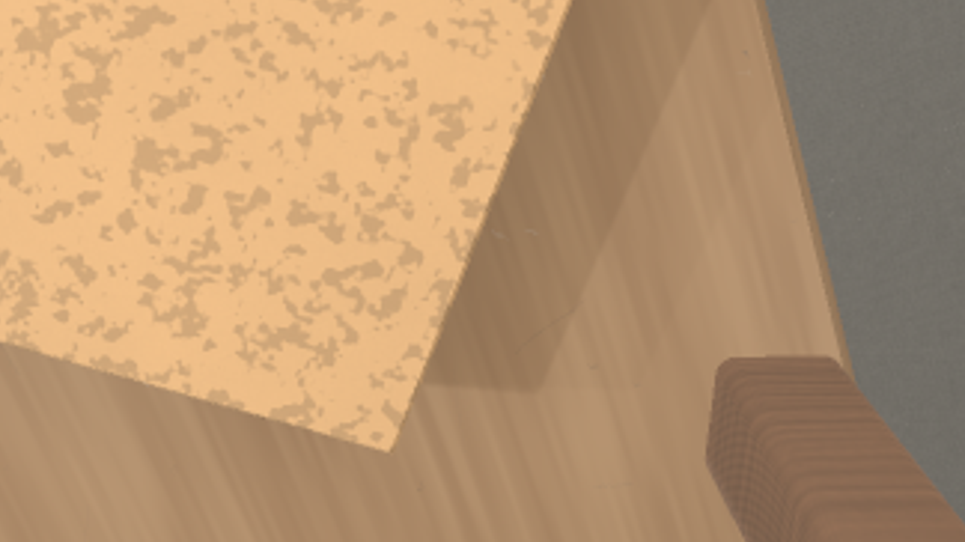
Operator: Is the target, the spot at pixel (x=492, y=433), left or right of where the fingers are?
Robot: right
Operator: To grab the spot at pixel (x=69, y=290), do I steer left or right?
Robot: left
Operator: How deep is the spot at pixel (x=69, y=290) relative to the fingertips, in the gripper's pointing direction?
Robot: 82 millimeters
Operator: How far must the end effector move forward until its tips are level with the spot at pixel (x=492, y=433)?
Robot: 105 millimeters
